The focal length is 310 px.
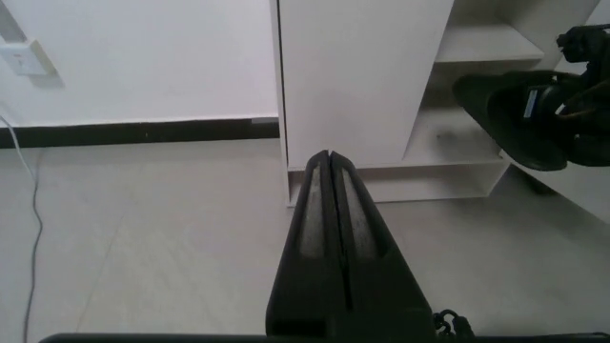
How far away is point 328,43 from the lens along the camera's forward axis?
397mm

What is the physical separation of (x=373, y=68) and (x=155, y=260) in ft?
1.683

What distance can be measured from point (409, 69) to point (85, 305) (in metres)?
0.657

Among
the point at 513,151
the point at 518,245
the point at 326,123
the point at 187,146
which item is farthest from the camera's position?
the point at 187,146

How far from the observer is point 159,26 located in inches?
23.16

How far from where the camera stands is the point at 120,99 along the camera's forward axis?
0.689m

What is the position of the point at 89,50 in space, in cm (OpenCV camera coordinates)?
(-42.2, -25.1, 61.1)

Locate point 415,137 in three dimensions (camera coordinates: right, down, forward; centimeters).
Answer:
(22.8, -7.8, 61.6)

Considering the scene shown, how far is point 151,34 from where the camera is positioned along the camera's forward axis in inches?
23.56

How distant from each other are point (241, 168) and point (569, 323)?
684 mm

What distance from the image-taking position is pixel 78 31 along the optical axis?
0.586 meters

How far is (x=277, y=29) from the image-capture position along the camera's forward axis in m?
0.378

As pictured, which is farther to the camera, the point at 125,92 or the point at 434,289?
the point at 125,92

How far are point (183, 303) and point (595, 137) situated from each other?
1.985 ft

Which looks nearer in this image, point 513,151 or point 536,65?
point 513,151

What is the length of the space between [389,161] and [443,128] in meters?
0.159

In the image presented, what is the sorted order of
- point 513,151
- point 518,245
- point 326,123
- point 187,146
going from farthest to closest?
point 187,146
point 518,245
point 326,123
point 513,151

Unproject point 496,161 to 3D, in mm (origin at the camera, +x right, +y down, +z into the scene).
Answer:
(366, -29, 573)

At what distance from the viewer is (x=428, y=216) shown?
2.139ft

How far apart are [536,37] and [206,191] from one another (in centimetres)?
67.5

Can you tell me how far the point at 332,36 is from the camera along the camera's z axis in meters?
0.391

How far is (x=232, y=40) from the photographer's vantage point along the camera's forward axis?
61.5cm

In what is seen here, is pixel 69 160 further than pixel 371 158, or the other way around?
pixel 69 160
